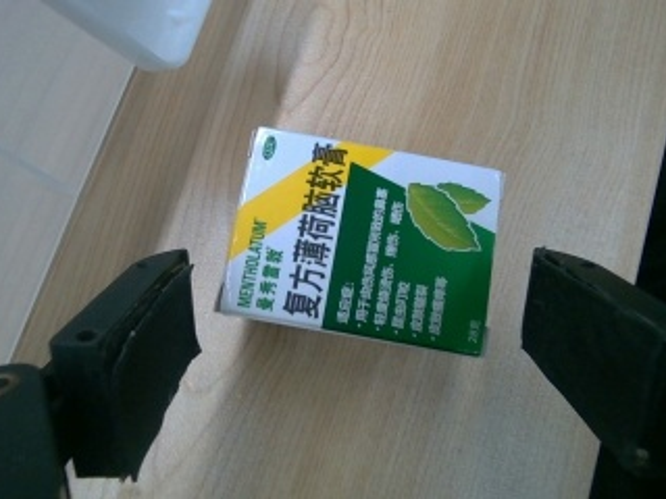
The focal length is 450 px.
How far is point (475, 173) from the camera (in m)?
0.109
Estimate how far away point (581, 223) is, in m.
0.152
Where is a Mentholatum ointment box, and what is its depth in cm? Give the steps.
Location: (365, 229)
Edges: (237, 220), (492, 262)
Size in the image = √((492 − 237)² + (262 − 220)²) = 258 px
True size ≈ 6.0 cm
Depth = focal length × true size ÷ size in the image = 450 × 6.0 ÷ 258 = 10.5 cm
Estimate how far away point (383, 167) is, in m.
0.109
